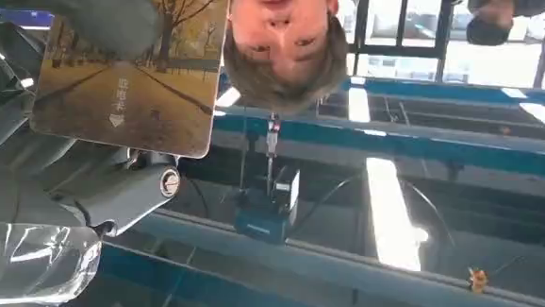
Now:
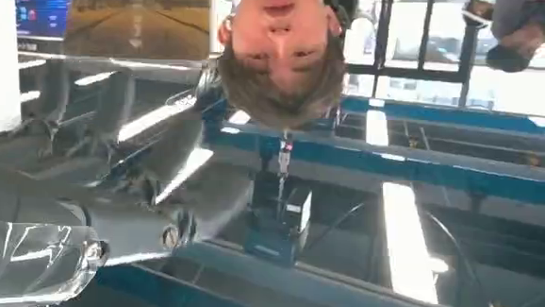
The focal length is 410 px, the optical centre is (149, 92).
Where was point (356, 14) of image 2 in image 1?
out of view
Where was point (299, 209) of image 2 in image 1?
[288, 187]
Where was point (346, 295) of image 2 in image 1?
[335, 267]
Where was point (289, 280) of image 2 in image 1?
[281, 256]
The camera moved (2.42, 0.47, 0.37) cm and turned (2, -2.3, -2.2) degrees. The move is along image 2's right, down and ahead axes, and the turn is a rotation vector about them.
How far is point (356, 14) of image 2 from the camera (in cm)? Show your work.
Same point in image 1: out of view, so can't triangulate
Depth ≈ 174.8 cm
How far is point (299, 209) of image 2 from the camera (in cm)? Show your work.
Same point in image 1: (288, 187)
Lens distortion: small
With the camera's turn undone = (288, 187) rotated by (-2, 2.3, 2.2) degrees = (304, 209)
Shift in x = 304 − 299 = 5 px, too small to triangulate
Depth ≈ 193.0 cm
